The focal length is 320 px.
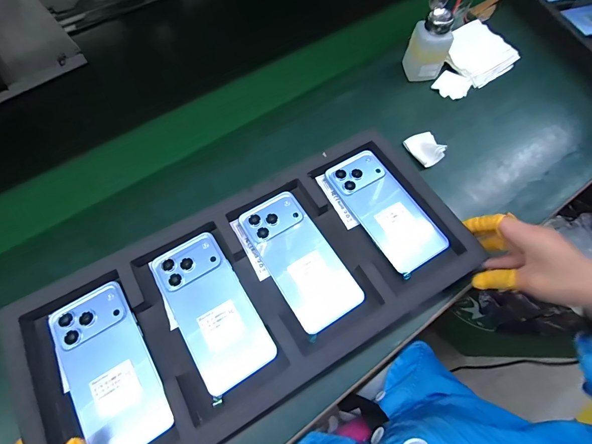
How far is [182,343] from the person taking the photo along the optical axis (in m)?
0.33

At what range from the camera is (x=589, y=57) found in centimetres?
54.1

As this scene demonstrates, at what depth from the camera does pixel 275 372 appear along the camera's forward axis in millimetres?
311

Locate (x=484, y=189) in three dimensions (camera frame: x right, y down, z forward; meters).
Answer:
(0.275, -0.047, 0.468)

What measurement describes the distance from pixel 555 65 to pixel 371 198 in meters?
0.47

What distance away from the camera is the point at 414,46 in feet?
1.70

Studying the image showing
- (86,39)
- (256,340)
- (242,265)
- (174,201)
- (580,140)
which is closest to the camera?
(256,340)

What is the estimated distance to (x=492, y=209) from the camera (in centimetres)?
45.3

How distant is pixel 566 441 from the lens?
0.799ft

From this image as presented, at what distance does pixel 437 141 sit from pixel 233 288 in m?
0.38

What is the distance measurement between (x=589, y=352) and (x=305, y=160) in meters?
0.37

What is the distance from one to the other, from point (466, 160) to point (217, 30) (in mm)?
1044

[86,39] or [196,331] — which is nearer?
[196,331]

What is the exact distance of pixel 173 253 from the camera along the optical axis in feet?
1.20

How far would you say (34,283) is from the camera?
1.285 ft

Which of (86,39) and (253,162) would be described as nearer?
(253,162)

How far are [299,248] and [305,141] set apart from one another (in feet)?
0.65

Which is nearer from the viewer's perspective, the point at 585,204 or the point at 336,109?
the point at 336,109

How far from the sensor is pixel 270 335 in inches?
13.08

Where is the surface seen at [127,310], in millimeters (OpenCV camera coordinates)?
(-181, 95, 345)

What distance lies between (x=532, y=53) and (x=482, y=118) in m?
0.17

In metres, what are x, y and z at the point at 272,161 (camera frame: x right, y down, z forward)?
(-0.035, -0.088, 0.465)

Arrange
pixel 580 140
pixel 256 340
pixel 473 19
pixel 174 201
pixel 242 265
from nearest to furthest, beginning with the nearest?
pixel 256 340
pixel 242 265
pixel 174 201
pixel 580 140
pixel 473 19
